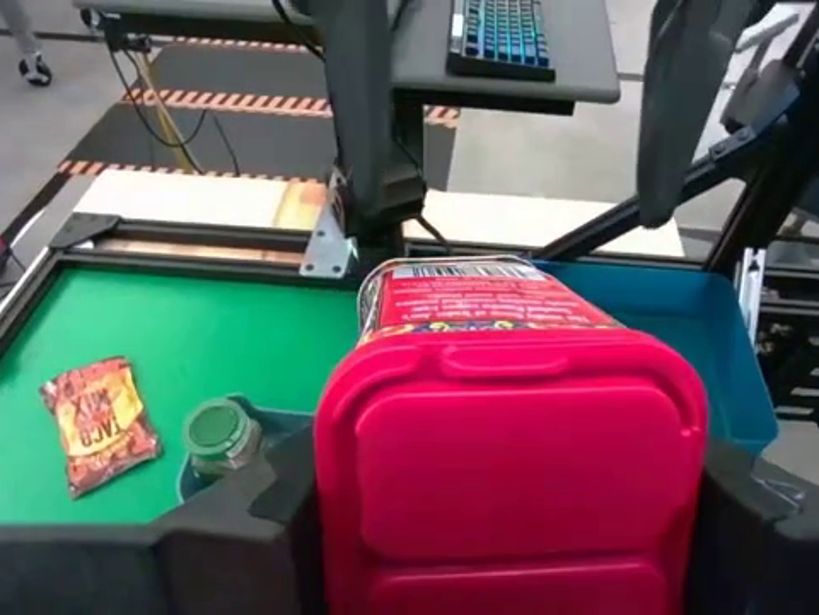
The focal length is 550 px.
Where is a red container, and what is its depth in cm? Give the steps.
Pixel: (507, 448)
Opposite edges: (314, 435), (707, 435)
Apparent size = 707 − 314 = 393 px
Real size ≈ 4.6 cm
Depth = focal length × real size ÷ apparent size = 550 × 4.6 ÷ 393 = 6.4 cm
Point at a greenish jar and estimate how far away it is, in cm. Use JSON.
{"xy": [222, 436], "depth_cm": 38.6}
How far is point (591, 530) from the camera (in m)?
0.07
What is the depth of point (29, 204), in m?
1.99
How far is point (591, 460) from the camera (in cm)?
6.3
